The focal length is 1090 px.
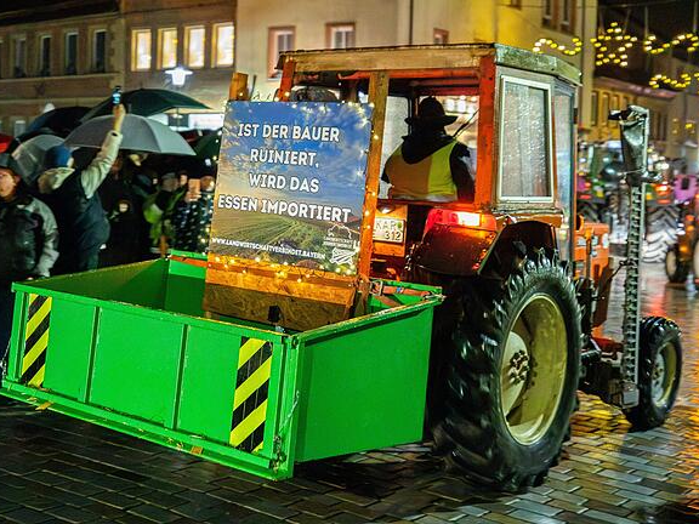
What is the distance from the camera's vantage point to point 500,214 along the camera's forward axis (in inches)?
248

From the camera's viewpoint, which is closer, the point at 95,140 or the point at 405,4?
the point at 95,140

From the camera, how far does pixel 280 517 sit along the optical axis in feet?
18.9

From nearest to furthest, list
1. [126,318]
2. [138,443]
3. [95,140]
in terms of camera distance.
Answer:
1. [126,318]
2. [138,443]
3. [95,140]

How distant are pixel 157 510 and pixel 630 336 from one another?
3.50 metres

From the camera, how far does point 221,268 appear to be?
6629 mm

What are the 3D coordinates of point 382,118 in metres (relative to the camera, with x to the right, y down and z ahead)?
(0.19, -0.82, 6.23)

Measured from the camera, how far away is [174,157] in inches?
594

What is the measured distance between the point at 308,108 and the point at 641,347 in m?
3.23

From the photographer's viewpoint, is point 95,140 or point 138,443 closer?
point 138,443

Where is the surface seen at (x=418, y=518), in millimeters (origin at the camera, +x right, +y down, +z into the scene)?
(368, 1376, 5846)

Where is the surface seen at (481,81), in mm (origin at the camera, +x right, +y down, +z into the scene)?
(756, -1034, 6254)

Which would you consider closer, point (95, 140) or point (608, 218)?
point (95, 140)

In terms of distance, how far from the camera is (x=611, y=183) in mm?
34766

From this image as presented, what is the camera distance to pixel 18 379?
6.41m

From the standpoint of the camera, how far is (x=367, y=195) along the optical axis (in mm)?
6054

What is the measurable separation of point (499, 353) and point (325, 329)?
48.3 inches

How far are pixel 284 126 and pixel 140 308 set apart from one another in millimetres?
1376

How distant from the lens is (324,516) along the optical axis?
5.83 meters

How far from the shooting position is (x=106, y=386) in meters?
5.90

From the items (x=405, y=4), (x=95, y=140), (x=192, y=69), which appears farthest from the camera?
(x=192, y=69)

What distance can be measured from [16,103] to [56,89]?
339cm

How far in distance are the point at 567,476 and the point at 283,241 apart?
7.62 feet
